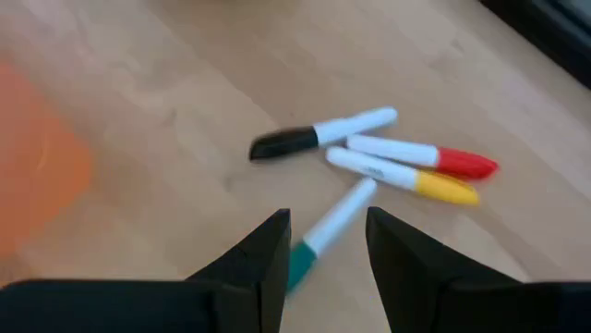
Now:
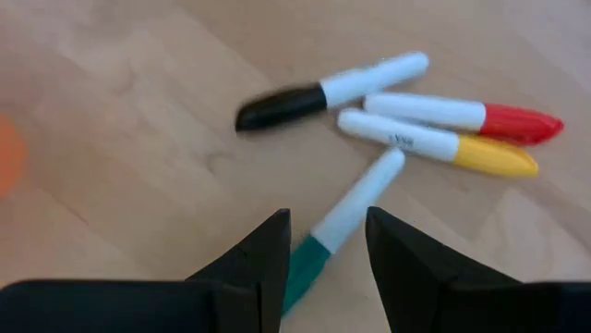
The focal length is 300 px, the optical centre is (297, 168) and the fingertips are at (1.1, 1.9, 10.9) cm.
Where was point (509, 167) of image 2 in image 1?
[456, 196]
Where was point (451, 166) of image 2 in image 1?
[411, 193]
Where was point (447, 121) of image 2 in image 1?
[409, 159]
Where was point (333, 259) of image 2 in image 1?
[319, 263]
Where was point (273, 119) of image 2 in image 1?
[278, 152]
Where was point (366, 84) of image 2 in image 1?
[348, 129]
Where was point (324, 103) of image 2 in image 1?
[316, 141]
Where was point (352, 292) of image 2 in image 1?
[338, 292]
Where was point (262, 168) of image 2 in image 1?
[267, 188]
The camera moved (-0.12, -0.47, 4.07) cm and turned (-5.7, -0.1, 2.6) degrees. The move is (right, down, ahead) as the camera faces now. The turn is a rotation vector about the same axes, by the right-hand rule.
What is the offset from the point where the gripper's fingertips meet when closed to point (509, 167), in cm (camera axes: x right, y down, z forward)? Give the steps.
Match in image 1: (456, 196)
Lens distortion: small
Without the rotation = (456, 196) rotated by (5.7, 0.1, -2.6) degrees = (457, 159)
Parallax in x = 457 − 509 = -52 px
Pixels from centre = 457 − 297 = 160 px
Depth = (focal length × move right − pixels from centre × move ahead) ÷ parallax = (300 × (-0.12) − 160 × 4.07) ÷ (-52) = (-36 − 651.2) ÷ (-52) = -687.2 ÷ (-52) = 13.2 cm
Right of the camera = (x − centre x) × depth ÷ focal length = (509 − 297) × 13.2 ÷ 300 = 9.3 cm
Down from the camera = (y − centre y) × depth ÷ focal length = (167 − 168) × 13.2 ÷ 300 = 0.0 cm
Offset = (right, down, depth) − fingertips = (9.3, 0.0, 13.2) − (1.1, 1.9, 10.9) = (8.2, -1.9, 2.3) cm
Is that point where the fingertips would close? no
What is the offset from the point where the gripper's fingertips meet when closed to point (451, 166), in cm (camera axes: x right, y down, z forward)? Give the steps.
Match in image 1: (411, 193)
Lens distortion: small
Without the rotation = (411, 193) rotated by (5.7, 0.1, -2.6) degrees = (412, 158)
Parallax in x = 412 − 451 = -39 px
Pixels from centre = 412 − 297 = 115 px
Depth = (focal length × move right − pixels from centre × move ahead) ÷ parallax = (300 × (-0.12) − 115 × 4.07) ÷ (-39) = (-36 − 468.05) ÷ (-39) = -504.05 ÷ (-39) = 12.9 cm
Right of the camera = (x − centre x) × depth ÷ focal length = (451 − 297) × 12.9 ÷ 300 = 6.6 cm
Down from the camera = (y − centre y) × depth ÷ focal length = (166 − 168) × 12.9 ÷ 300 = -0.1 cm
Offset = (right, down, depth) − fingertips = (6.6, -0.1, 12.9) − (1.1, 1.9, 10.9) = (5.5, -2.0, 2.0) cm
Is that point where the fingertips would close? no
